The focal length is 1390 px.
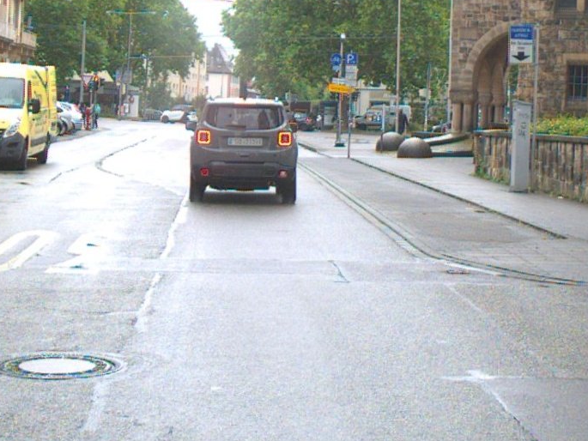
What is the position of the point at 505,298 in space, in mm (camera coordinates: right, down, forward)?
(1768, 616, 11787)

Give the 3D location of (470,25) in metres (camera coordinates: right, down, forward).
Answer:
(7.92, -8.33, 62.00)

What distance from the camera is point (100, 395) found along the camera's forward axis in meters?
7.48

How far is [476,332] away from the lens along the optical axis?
31.5 feet

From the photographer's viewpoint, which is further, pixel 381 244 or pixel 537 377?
pixel 381 244

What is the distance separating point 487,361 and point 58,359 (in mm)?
2608

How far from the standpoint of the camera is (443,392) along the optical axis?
25.1 ft

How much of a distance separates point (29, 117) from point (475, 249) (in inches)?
730

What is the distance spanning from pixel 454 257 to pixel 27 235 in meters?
5.13

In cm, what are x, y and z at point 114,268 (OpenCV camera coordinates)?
(-179, 45, 1386)

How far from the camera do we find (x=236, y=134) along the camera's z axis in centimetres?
2219

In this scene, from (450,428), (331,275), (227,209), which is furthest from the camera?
(227,209)

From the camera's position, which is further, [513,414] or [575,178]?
[575,178]

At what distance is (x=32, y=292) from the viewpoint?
1177 centimetres

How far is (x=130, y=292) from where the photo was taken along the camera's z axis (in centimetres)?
1196

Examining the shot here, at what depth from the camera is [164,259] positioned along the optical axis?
48.5 ft

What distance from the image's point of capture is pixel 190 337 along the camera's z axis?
939cm

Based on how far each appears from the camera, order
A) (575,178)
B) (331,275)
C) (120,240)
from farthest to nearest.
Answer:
(575,178) → (120,240) → (331,275)

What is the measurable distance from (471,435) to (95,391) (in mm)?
2098

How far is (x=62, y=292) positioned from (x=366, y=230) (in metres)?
7.18

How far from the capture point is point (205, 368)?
26.9 feet

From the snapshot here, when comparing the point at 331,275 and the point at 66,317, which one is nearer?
the point at 66,317

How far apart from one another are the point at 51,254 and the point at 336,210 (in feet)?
25.4
